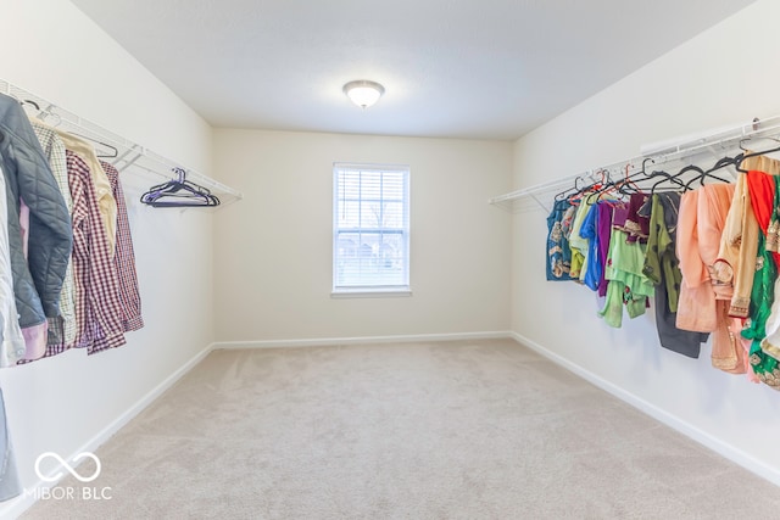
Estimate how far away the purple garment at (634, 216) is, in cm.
214.7
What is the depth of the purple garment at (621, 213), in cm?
223.4
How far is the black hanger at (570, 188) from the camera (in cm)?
332.0
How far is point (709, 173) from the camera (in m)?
1.885
